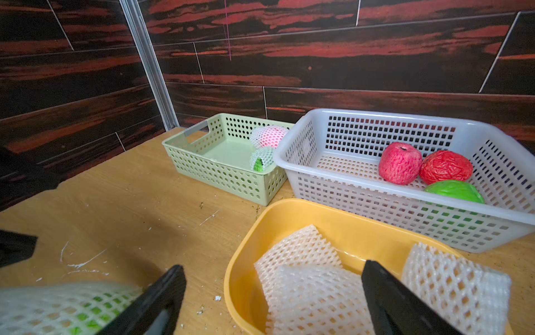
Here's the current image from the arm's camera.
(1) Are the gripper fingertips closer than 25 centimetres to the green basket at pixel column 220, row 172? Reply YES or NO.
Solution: NO.
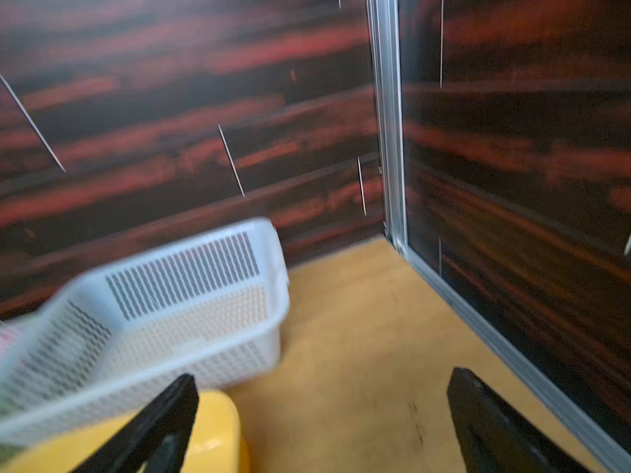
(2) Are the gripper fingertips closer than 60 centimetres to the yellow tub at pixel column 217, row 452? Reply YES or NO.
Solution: YES.
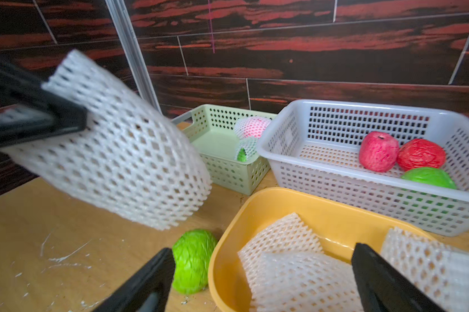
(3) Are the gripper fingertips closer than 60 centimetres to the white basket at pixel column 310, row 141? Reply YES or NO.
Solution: YES.
